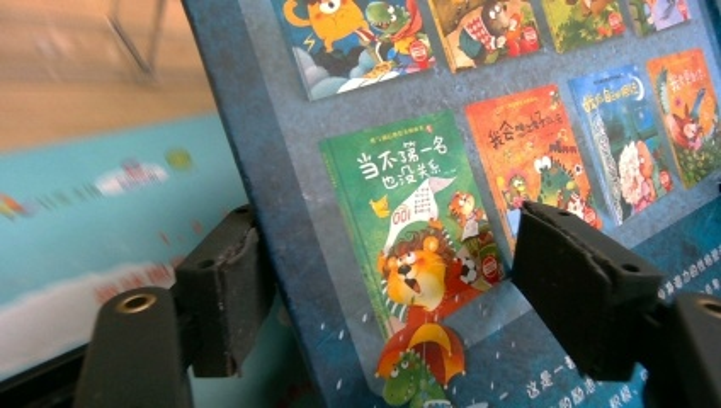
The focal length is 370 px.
Compare the depth of pixel (x=563, y=293) and pixel (x=28, y=225); which is closer to the camera?
=> pixel (x=563, y=293)
Compare the depth of pixel (x=485, y=177) and pixel (x=191, y=65); which is closer to the camera?
=> pixel (x=485, y=177)
Compare the depth of pixel (x=279, y=121) and pixel (x=444, y=58); which is closer to the camera?
=> pixel (x=279, y=121)
Say the depth of pixel (x=555, y=361). Roughly is fine. Say it as you would aloud.
=> ninety-eight millimetres
how far apart pixel (x=279, y=121) and pixel (x=28, y=225)
Roughly is fine. Say it as you would aloud.
=> one hundred six millimetres
Tell me the distance between pixel (x=191, y=65) and pixel (x=563, y=293). Roughly is fine. Say it as you would aloud.
=> two hundred fifty-two millimetres
For the log: distance between pixel (x=555, y=361) and pixel (x=444, y=58)? Roughly is fine. Say it as you would aloud.
=> ninety-three millimetres
